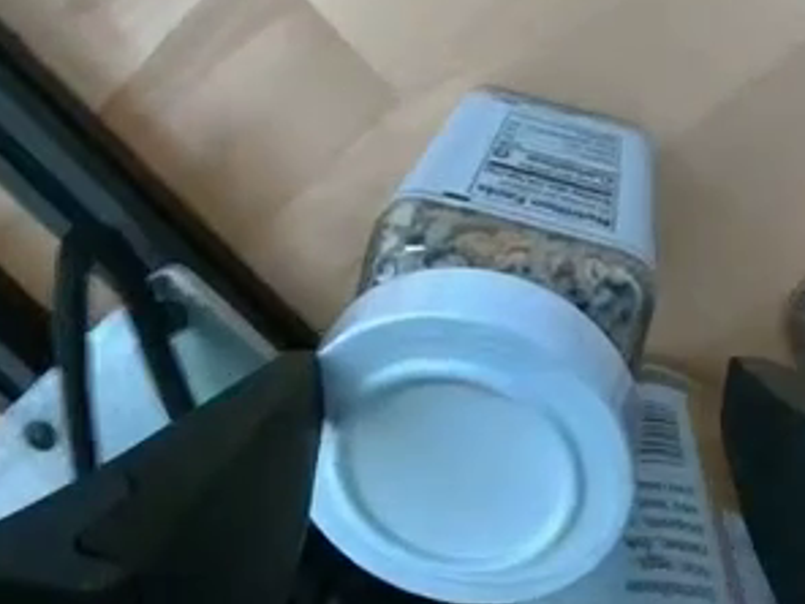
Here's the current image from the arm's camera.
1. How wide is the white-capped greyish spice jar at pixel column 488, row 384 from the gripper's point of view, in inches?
1.5 inches
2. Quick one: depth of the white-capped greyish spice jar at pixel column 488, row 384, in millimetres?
103 millimetres
